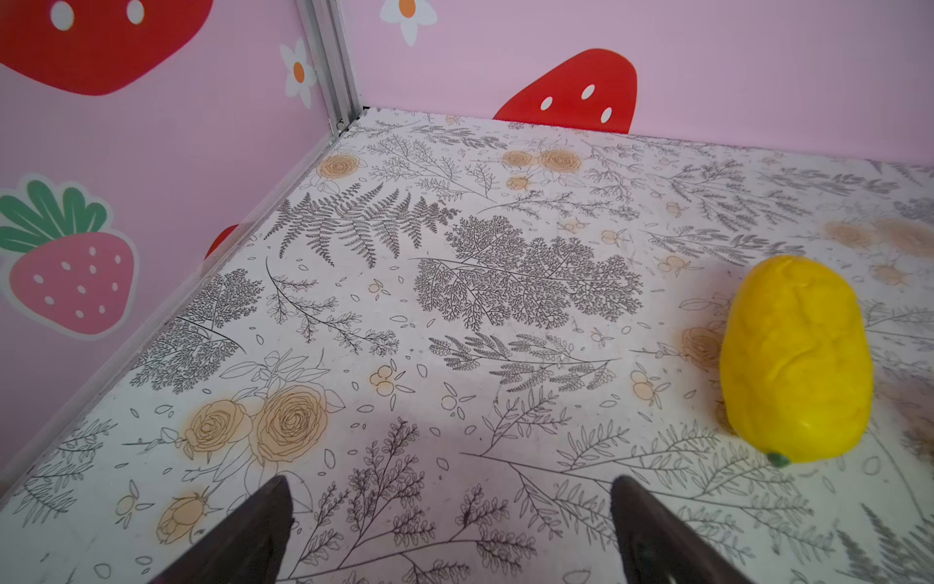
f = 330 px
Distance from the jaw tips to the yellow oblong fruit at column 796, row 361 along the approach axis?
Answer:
Around 2.0 in to go.
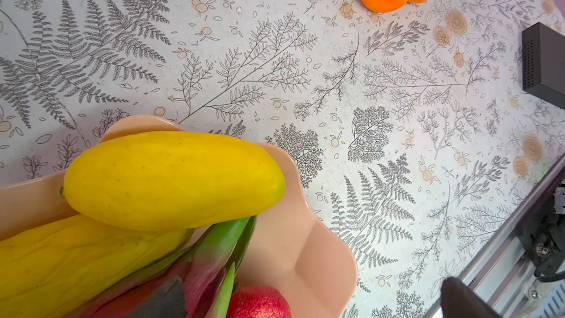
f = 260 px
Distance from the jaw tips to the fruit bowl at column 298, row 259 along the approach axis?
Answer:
Around 3.7 in to go.
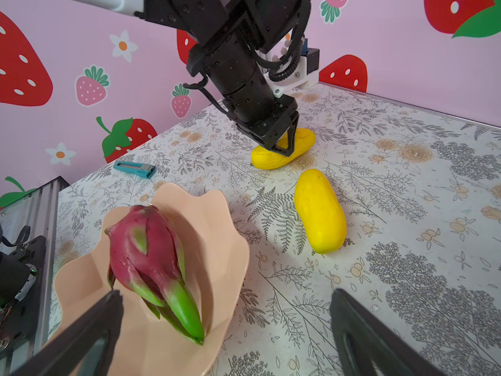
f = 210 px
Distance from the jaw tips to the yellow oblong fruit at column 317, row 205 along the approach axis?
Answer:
Around 6.3 in to go.
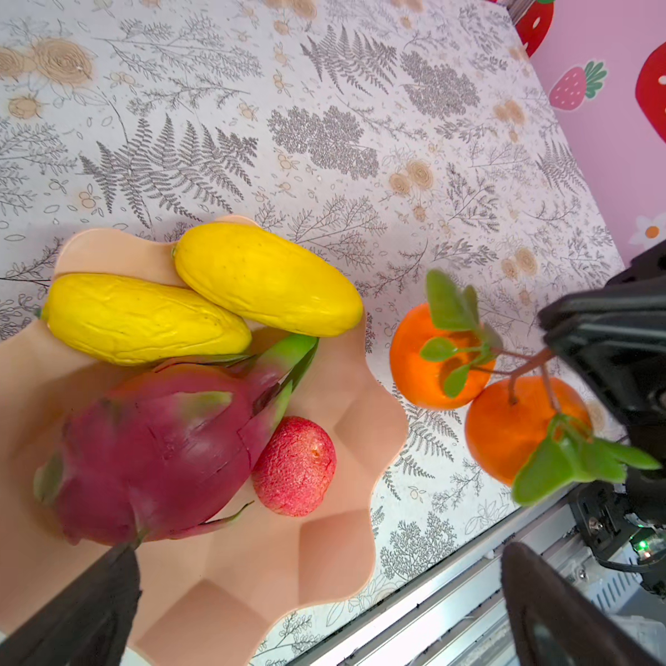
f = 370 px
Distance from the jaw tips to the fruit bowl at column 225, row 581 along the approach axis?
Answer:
Around 3.3 in to go.
